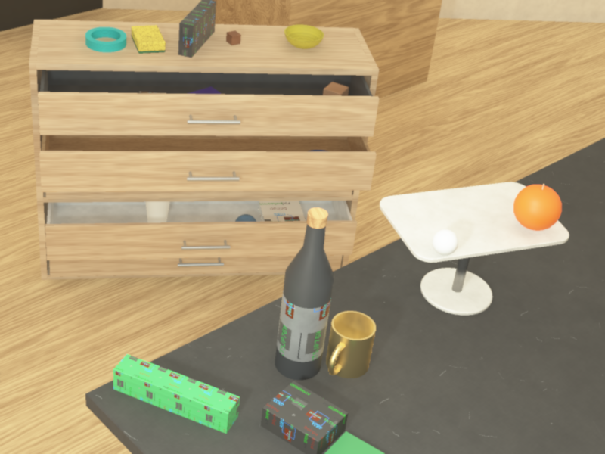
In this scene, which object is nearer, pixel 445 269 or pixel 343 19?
pixel 445 269

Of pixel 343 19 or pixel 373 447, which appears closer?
pixel 373 447

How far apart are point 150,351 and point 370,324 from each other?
118.8 cm

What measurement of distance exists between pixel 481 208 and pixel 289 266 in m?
0.429

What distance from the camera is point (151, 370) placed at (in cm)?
155.8

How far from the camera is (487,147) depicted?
3.812 meters

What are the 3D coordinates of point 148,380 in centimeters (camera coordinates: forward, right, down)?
(153.9, -23.4, 23.4)

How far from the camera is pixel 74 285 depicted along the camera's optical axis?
290.1cm

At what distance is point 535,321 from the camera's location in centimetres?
182.2

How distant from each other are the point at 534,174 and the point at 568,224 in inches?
7.58

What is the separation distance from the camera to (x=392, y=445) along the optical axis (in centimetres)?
154.1

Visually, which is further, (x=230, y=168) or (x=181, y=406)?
(x=230, y=168)

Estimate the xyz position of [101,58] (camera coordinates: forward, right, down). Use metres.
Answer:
(2.579, -0.511, -0.428)

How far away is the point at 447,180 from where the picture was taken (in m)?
3.585

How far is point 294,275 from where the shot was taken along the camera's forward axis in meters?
1.535

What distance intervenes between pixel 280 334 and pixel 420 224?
32.2cm

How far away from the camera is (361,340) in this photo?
160.8 cm
